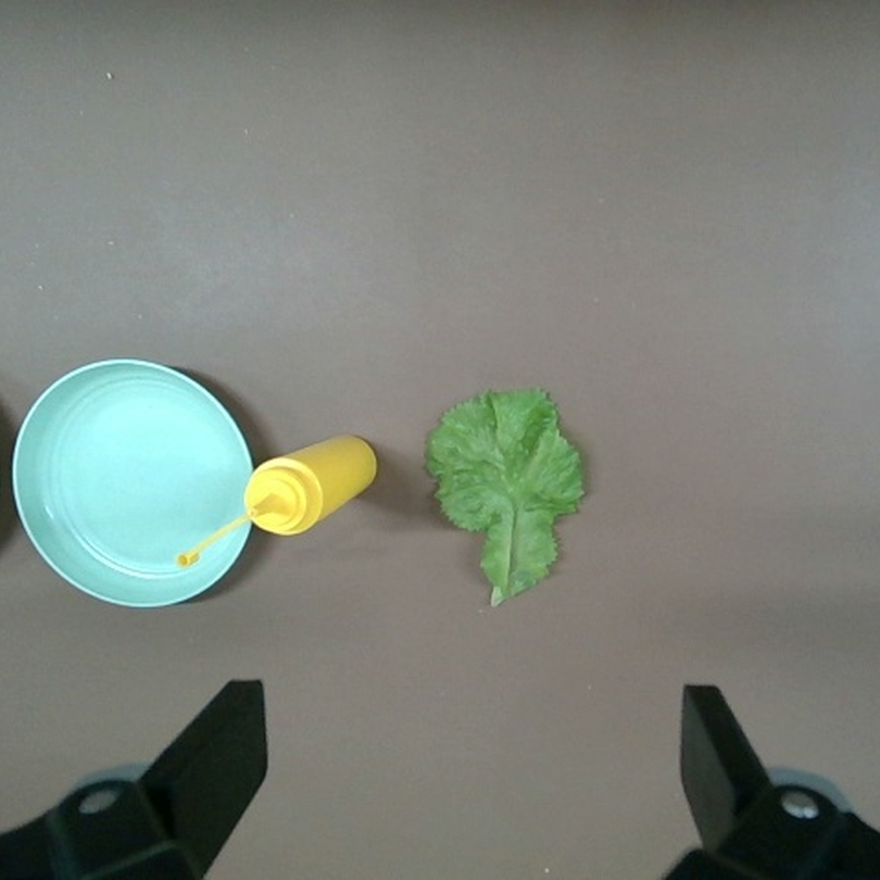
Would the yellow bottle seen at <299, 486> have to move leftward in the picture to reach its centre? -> no
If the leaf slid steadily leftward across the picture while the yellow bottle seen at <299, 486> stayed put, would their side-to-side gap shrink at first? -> yes
